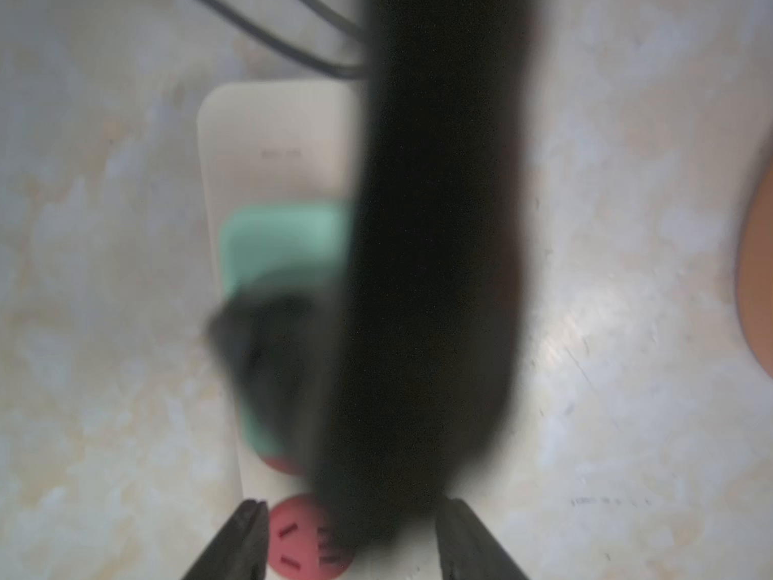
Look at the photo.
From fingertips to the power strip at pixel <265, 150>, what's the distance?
107 mm.
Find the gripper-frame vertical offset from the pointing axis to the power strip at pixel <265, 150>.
Up: 82 mm.
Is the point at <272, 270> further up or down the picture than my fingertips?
Up.
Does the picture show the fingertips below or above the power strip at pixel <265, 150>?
Below.
